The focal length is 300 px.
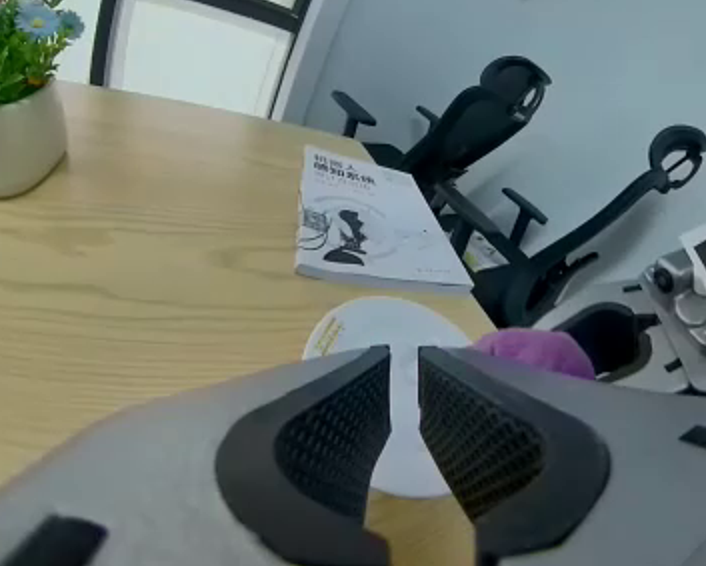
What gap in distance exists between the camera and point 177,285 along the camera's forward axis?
0.220m

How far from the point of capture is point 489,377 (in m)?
0.086

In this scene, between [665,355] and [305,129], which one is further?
[305,129]

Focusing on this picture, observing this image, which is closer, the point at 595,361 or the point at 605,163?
the point at 595,361

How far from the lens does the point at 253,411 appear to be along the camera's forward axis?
78 millimetres

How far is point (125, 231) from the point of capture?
229mm

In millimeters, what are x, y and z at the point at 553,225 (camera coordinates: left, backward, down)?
(-897, -1167, -224)

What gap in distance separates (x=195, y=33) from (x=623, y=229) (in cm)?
213.6

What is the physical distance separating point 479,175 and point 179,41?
1745 millimetres

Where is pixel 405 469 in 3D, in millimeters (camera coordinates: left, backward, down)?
(-28, -179, 115)

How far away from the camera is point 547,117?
1100 millimetres

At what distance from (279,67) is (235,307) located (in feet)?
5.277

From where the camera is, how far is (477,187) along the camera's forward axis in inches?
60.25

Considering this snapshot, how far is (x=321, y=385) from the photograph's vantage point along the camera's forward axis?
9.1cm

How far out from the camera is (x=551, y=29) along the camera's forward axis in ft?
3.137

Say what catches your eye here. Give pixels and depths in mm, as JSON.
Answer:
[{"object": "plate", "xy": [379, 337], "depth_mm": 245}]

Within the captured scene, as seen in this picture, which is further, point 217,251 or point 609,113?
point 609,113

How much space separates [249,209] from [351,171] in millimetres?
185
